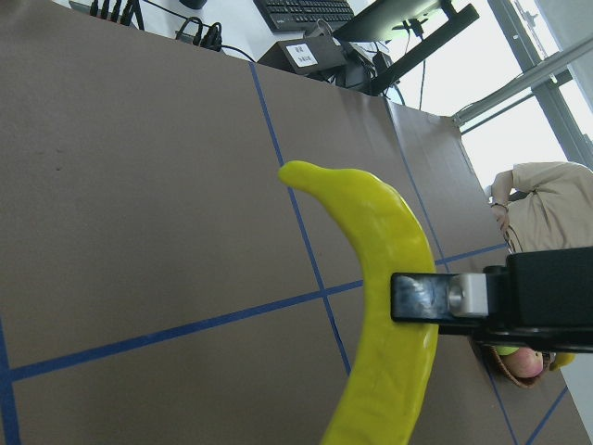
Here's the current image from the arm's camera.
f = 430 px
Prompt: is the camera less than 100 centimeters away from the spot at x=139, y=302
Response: yes

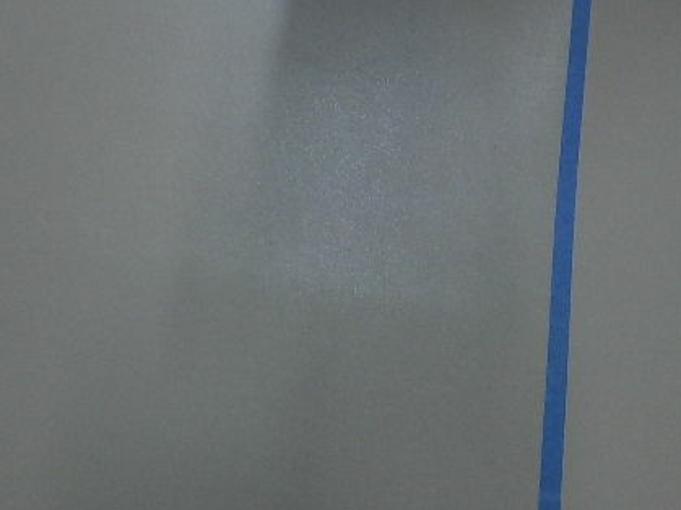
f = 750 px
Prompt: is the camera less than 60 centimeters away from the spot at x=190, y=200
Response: yes

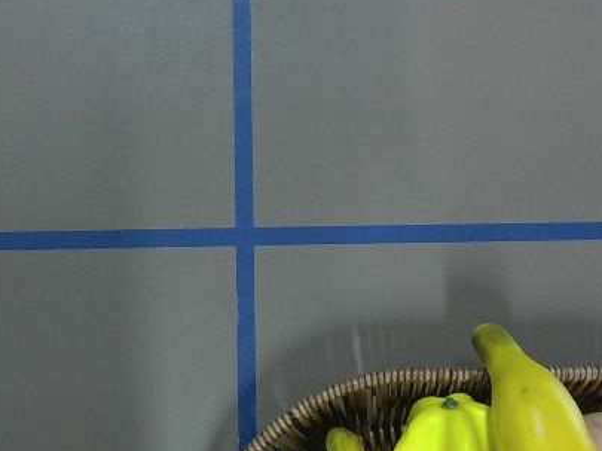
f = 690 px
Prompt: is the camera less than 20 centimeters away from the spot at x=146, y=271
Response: no

